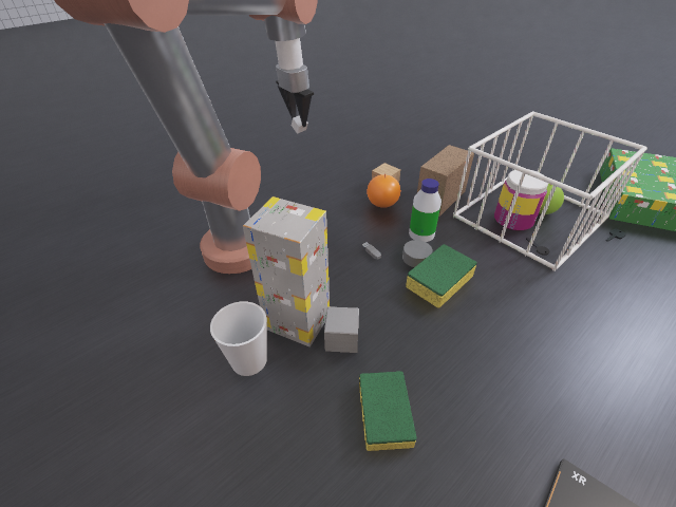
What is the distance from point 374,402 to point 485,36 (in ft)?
6.41

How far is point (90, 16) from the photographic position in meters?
0.41

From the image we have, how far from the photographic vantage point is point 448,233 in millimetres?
789

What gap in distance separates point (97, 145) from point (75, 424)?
840 mm

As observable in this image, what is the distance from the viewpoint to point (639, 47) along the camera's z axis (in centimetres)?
172.6

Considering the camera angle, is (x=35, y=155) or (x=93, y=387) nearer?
(x=93, y=387)

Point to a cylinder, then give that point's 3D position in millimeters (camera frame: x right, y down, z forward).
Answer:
[415,251], at (141, -3, 716)

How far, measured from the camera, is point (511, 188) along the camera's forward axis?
2.458 feet

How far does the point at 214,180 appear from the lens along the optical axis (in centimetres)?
59.1

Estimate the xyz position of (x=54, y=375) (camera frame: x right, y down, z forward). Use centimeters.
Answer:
(-40.4, 17.4, 56.3)

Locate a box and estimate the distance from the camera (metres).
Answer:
[290, 267], 0.491 metres

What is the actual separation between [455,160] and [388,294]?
13.19 inches

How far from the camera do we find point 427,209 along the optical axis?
0.72 metres

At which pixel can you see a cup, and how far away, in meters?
(241,330), 0.571 meters

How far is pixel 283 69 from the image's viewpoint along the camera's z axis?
2.497 feet

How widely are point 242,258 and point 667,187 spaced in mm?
847

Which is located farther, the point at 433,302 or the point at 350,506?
the point at 433,302

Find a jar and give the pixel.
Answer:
[524, 202]

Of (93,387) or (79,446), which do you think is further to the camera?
(93,387)

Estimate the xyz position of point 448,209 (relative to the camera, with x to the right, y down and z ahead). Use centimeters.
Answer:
(23.7, -9.4, 85.0)

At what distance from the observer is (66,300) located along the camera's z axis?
2.192ft
